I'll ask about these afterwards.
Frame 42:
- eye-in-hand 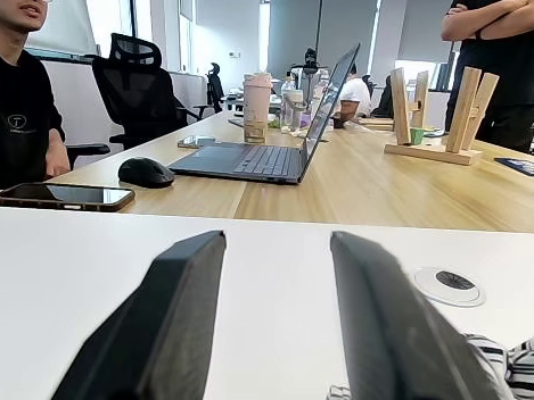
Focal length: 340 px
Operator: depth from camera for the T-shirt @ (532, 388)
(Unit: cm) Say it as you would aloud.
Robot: sixteen centimetres
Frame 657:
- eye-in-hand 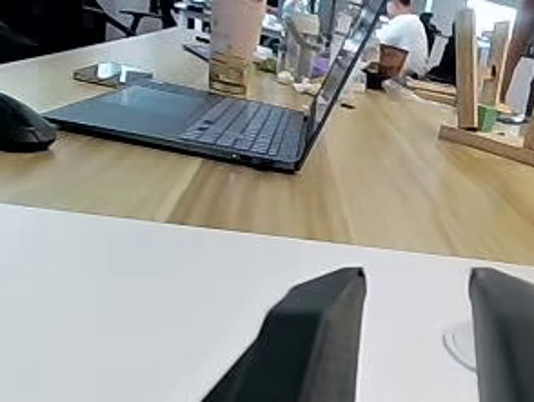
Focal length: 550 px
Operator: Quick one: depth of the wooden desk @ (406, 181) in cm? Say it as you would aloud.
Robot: fifty-eight centimetres
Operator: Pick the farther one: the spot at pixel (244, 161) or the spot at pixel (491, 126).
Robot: the spot at pixel (491, 126)
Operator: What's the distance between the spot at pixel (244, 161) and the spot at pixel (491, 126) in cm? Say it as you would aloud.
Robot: fifty-four centimetres
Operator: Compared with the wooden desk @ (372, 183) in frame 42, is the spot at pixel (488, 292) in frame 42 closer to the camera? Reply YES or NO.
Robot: YES
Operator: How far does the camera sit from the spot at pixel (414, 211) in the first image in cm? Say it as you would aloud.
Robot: forty-five centimetres
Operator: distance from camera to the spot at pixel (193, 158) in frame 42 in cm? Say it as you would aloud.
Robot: sixty-four centimetres
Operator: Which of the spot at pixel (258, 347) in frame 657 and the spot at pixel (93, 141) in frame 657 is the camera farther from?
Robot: the spot at pixel (93, 141) in frame 657
